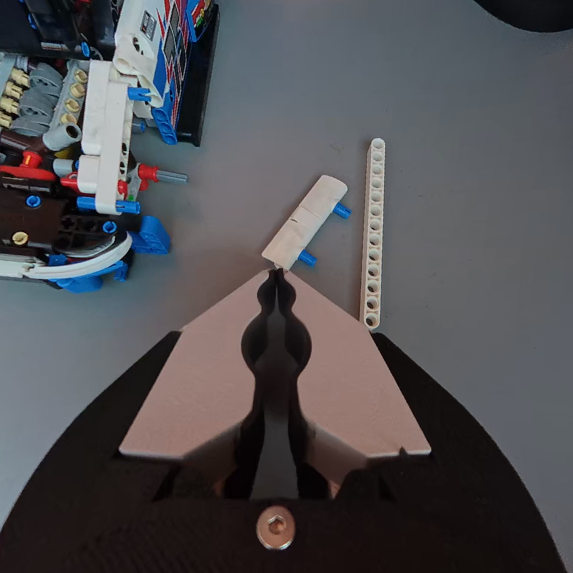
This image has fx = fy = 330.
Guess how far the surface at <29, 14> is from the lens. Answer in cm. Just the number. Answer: 12.7
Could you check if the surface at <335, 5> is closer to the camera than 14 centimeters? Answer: No.
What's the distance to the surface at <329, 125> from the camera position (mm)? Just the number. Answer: 192
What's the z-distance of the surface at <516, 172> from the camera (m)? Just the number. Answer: 0.188
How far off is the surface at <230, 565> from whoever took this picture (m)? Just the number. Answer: 0.044
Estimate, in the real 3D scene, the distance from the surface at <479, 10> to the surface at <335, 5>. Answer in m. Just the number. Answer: 0.094
